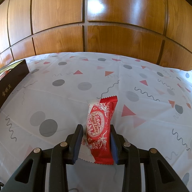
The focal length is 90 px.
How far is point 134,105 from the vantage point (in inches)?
6.23

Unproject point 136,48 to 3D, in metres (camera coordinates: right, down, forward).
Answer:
(0.193, -0.231, 0.363)

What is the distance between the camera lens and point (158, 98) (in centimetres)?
17.6

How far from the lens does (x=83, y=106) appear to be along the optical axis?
0.504 feet

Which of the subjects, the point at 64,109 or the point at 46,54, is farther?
the point at 46,54

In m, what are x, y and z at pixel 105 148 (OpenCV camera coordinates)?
(0.011, 0.059, 0.089)

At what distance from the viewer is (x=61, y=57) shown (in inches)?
13.84

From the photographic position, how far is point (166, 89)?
209mm

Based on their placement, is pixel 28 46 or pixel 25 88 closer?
pixel 25 88

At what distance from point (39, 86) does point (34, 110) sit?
80 millimetres

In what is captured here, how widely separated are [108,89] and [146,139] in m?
0.124

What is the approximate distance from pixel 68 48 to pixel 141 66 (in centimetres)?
39.1

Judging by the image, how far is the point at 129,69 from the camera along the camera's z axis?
0.274 m

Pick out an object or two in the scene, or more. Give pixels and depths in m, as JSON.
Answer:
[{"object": "patterned tablecloth", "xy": [155, 118], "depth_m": 0.135}, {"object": "red wrapped candy", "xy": [99, 128], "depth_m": 0.104}]

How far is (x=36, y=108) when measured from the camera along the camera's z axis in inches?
5.64

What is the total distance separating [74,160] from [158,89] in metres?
0.247

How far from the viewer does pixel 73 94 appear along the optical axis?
0.580ft

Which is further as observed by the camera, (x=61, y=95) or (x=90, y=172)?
(x=61, y=95)
